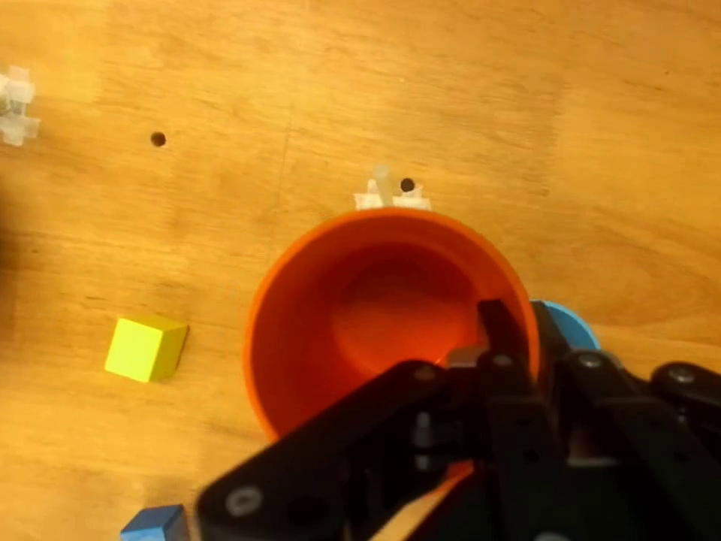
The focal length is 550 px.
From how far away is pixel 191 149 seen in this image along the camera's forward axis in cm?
36.0

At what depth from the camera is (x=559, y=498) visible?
0.243ft

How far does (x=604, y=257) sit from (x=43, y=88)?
0.370m

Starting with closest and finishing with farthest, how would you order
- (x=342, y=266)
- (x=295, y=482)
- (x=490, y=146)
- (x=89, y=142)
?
1. (x=295, y=482)
2. (x=342, y=266)
3. (x=490, y=146)
4. (x=89, y=142)

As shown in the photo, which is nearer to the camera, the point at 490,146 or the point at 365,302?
the point at 365,302

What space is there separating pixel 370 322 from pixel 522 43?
22.2 cm

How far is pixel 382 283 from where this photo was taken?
208 mm

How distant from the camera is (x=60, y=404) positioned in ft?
1.269

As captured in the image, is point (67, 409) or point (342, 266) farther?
point (67, 409)

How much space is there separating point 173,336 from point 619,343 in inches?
11.34

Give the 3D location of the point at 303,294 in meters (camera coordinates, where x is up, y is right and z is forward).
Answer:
(-0.008, -0.019, 0.186)

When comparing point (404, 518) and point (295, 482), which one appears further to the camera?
point (404, 518)

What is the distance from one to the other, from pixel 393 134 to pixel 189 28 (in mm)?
141

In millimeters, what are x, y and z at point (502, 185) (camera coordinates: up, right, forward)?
(54, 91, 344)

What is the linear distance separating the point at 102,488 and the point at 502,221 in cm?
32.4

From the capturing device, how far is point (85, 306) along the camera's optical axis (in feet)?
1.240

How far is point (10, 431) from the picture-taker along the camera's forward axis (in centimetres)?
39.2

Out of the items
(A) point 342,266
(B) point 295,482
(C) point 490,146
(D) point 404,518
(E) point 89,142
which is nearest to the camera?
(B) point 295,482

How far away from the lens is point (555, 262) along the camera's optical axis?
347 millimetres

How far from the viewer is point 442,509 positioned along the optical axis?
0.085 m

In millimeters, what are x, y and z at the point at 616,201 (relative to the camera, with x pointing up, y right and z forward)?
(44, 164, 338)

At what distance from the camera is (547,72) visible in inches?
13.11

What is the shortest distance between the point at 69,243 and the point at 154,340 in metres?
0.091
